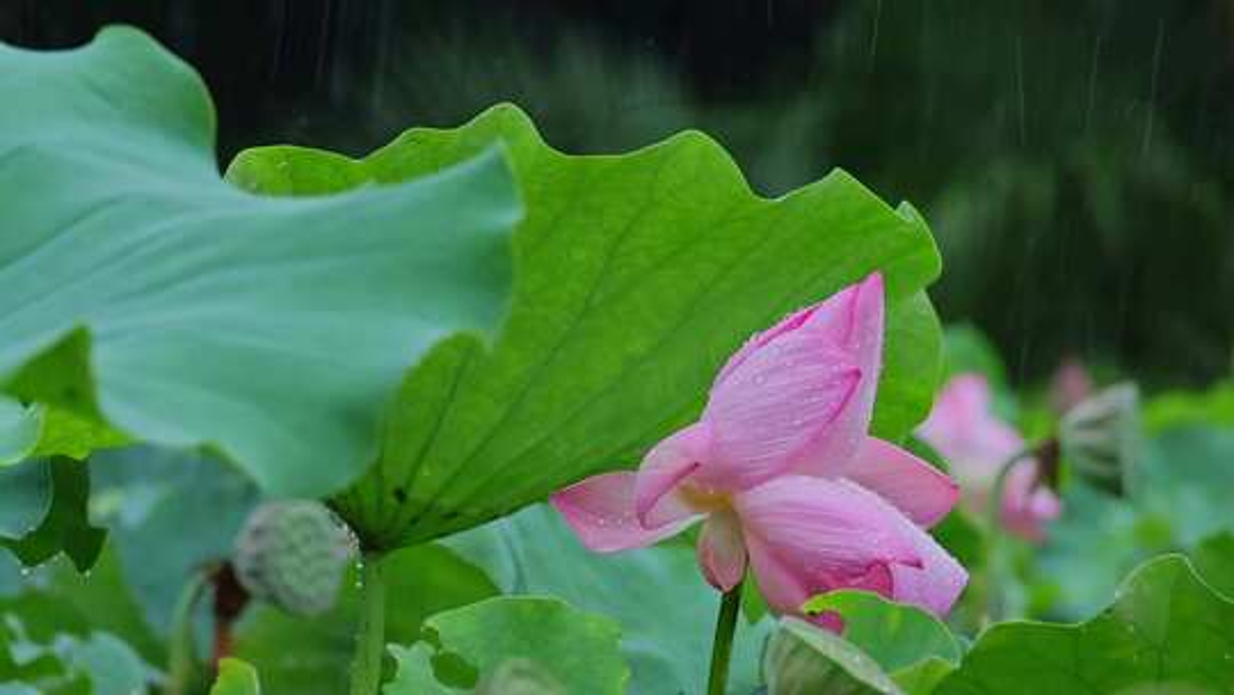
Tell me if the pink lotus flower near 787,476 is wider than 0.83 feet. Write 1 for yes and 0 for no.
0
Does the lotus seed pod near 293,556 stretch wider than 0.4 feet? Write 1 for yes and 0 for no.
0
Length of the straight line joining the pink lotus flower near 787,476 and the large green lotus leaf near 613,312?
approx 0.7 feet
